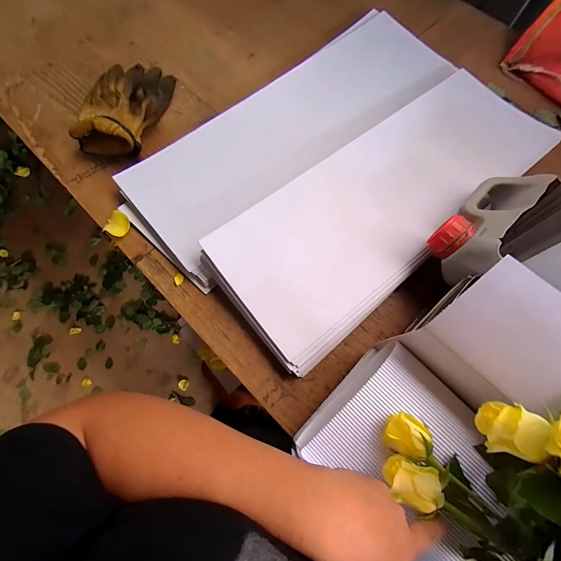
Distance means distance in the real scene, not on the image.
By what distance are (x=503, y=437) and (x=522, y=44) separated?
801mm

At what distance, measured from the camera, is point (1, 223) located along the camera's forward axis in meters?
1.374

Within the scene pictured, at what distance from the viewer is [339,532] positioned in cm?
17.4

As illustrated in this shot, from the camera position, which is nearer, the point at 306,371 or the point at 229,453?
the point at 229,453

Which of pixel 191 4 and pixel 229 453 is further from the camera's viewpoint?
pixel 191 4

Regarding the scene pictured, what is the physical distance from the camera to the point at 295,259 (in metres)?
0.492

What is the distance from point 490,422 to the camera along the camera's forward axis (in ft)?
0.652

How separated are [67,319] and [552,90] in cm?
174.2

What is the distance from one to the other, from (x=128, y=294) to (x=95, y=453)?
1.232 metres

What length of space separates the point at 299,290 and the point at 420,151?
12.60 inches

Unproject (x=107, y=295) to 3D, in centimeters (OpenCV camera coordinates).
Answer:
(-79.6, 6.7, 130.8)

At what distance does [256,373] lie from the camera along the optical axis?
0.407 m

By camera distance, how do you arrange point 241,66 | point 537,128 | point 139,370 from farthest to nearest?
point 139,370 > point 241,66 > point 537,128

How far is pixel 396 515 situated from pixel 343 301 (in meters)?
0.334

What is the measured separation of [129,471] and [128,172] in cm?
40.2

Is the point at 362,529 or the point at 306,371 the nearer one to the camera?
the point at 362,529

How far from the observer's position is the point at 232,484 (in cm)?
18.5

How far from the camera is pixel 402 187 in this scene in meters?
0.492

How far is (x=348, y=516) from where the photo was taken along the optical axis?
0.180m

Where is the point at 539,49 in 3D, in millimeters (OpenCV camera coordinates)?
(540, -482, 593)

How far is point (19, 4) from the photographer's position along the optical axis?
56.7 cm

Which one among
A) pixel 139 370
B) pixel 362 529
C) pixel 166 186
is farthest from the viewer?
pixel 139 370

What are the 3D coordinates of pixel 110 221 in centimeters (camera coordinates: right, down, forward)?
(-26.8, -9.4, 45.0)
